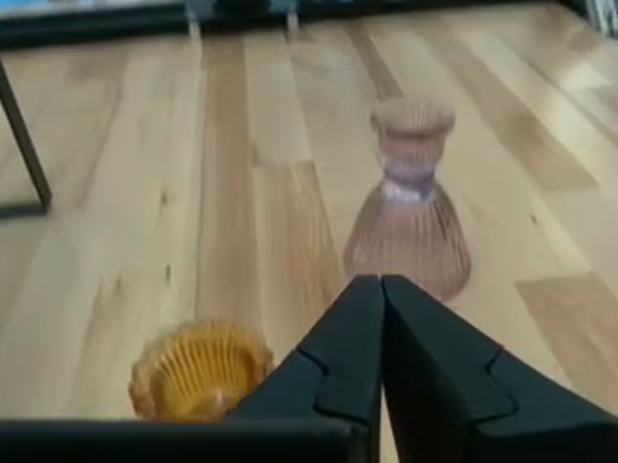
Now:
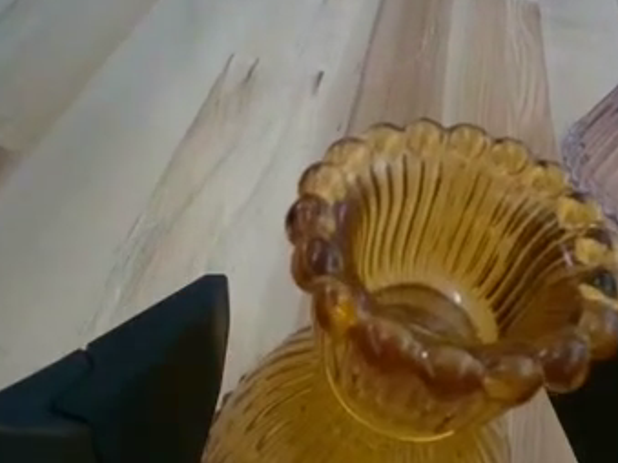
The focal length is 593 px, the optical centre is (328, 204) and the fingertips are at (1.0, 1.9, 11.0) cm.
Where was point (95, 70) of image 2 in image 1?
[4, 322]
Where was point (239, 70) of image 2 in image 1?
[110, 284]
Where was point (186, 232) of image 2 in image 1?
[105, 407]
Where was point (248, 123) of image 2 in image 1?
[126, 320]
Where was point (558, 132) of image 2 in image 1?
[339, 254]
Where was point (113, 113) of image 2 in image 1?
[28, 347]
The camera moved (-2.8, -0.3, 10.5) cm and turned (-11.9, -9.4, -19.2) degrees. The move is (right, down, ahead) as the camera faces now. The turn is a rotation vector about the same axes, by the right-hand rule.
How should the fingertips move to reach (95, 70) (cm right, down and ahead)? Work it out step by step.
Same point in image 1: (4, 322)
Lens distortion: small
Corrected for the turn = (4, 322) rotated by (11.9, 9.4, 19.2) degrees = (121, 107)
Disparity in y = 107 − 70 = 37 px
Pixels from centre = 107 − 204 = -97 px
Depth = (focal length × move down − pixels from centre × move ahead) ÷ disparity = (593 × (-0.3) − (-97) × 10.5) ÷ 37 = (-177.9 − (-1018.5)) ÷ 37 = 840.6 ÷ 37 = 22.7 cm
Right of the camera = (x − centre x) × depth ÷ focal length = (95 − 328) × 22.7 ÷ 593 = -8.9 cm
Down from the camera = (y − centre y) × depth ÷ focal length = (70 − 204) × 22.7 ÷ 593 = -5.1 cm
From the fingertips = (right, down, depth) − fingertips = (-8.9, -5.1, 22.7) − (1.0, 1.9, 11.0) = (-9.9, -7.0, 11.7) cm
Would closing now pinch that exact spot? no
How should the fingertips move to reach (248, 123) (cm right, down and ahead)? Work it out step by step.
Same point in image 1: (126, 320)
Lens distortion: small, but the shift is too small to rely on once the turn is undone
Estimated depth ≈ 22.1 cm
Right of the camera = (x − centre x) × depth ÷ focal length = (248 − 328) × 22.1 ÷ 593 = -3.0 cm
Down from the camera = (y − centre y) × depth ÷ focal length = (123 − 204) × 22.1 ÷ 593 = -3.0 cm
From the fingertips = (right, down, depth) − fingertips = (-3.0, -3.0, 22.1) − (1.0, 1.9, 11.0) = (-4.0, -4.9, 11.1) cm
Would closing now pinch that exact spot? no
